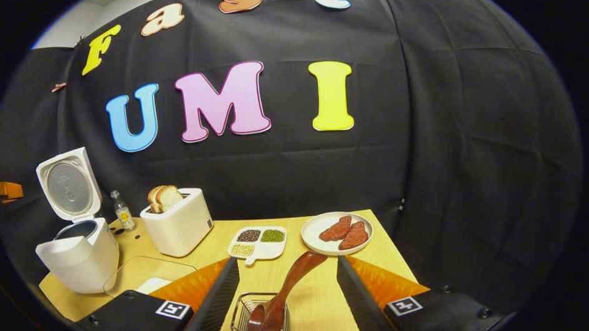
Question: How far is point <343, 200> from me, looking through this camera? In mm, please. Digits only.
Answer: 780

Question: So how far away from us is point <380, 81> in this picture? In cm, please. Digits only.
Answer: 67.8

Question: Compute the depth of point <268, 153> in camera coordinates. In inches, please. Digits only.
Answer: 28.2

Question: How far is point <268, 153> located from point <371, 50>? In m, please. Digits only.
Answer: 0.648

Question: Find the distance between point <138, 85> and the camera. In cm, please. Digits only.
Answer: 59.9

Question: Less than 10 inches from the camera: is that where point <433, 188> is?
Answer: nope

